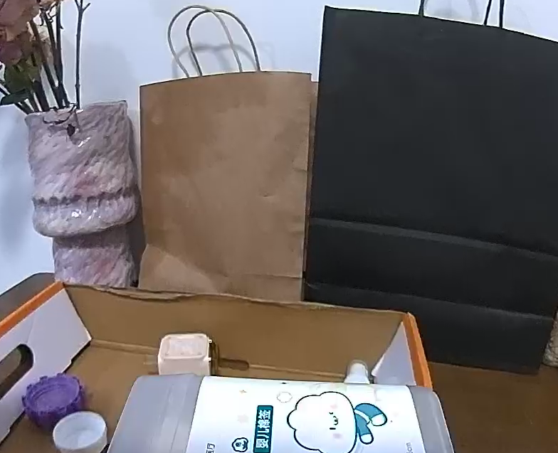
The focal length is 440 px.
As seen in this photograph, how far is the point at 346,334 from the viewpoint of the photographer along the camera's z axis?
1.159 feet

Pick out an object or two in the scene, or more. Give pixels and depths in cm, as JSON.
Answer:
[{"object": "white cap", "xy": [78, 438], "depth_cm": 25.6}, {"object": "purple cap", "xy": [51, 401], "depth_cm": 28.5}]

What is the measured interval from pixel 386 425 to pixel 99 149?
1.446ft

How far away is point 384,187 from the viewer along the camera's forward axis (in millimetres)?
381

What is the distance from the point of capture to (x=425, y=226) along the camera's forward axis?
14.90 inches

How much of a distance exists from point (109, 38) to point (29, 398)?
445mm

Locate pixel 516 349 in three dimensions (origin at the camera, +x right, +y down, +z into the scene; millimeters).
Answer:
(235, 110, 373)

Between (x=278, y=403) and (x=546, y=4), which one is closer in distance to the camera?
(x=278, y=403)

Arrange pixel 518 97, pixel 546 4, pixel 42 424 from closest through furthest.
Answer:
pixel 42 424 < pixel 518 97 < pixel 546 4

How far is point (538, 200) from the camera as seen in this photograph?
13.49 inches

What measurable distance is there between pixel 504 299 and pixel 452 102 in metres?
0.186

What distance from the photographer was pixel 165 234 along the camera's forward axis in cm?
50.3

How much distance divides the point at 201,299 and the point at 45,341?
0.150m

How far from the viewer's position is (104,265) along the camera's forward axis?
492mm

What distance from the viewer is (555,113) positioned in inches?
12.66

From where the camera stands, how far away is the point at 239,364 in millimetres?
376

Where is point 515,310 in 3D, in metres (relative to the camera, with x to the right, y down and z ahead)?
(0.226, 0.070, 0.368)

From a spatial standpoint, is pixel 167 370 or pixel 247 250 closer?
pixel 167 370
